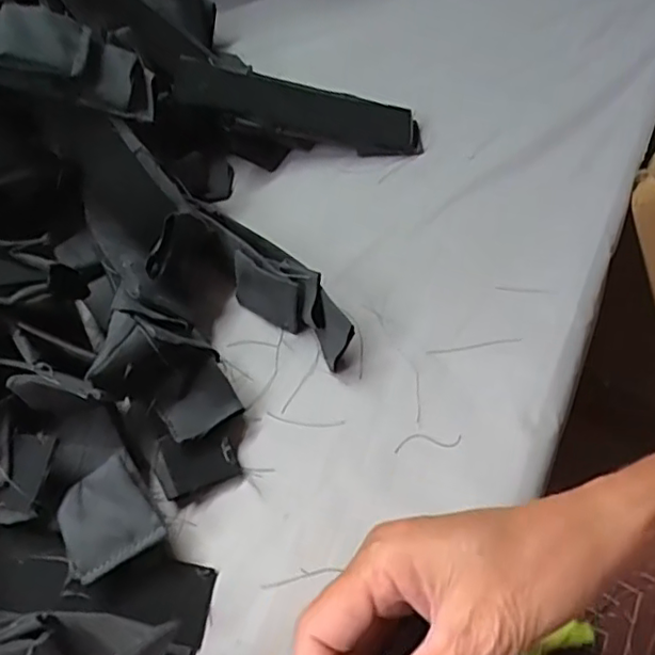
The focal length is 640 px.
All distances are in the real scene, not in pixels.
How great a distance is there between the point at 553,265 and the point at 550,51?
25.5 cm

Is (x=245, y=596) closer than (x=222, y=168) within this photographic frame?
Yes

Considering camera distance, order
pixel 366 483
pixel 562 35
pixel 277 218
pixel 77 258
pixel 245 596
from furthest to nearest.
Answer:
1. pixel 562 35
2. pixel 277 218
3. pixel 77 258
4. pixel 366 483
5. pixel 245 596

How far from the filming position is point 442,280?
0.44 m

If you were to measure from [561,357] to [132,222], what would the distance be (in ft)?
0.95

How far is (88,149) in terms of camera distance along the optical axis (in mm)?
422

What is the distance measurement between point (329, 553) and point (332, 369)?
0.364ft

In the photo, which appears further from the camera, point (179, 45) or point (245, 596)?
point (179, 45)

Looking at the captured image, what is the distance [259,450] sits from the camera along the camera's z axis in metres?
0.38

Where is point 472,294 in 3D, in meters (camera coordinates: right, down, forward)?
(0.096, -0.022, 0.428)

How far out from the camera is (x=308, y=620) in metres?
0.23

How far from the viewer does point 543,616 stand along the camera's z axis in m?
0.22

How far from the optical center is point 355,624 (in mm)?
233

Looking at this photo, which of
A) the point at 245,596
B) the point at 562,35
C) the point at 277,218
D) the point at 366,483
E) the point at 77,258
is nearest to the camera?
the point at 245,596

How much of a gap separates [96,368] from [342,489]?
150 millimetres

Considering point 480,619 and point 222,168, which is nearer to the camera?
point 480,619

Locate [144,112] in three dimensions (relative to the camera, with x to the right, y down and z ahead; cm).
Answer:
(-11.9, -13.9, 41.6)

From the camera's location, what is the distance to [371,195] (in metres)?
0.49

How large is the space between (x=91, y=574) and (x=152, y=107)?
288 mm

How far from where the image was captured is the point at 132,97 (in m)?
0.41

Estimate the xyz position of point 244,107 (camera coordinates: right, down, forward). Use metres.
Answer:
(-0.063, -0.167, 0.487)

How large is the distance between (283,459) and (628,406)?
384mm

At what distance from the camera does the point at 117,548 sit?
31.7 centimetres
